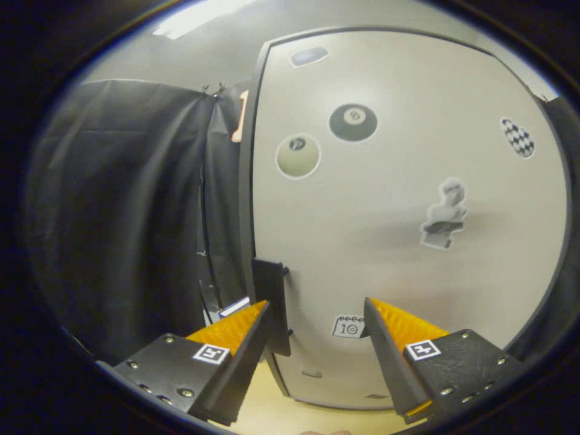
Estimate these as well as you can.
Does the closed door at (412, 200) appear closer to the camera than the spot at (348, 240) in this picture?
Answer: yep
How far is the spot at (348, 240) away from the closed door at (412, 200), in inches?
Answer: about 2.3 inches
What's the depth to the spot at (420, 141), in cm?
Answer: about 11.3 centimeters
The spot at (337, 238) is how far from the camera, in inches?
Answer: about 5.8 inches
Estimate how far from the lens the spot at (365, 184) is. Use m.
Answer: about 0.135 meters
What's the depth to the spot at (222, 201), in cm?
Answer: about 70.8 centimeters
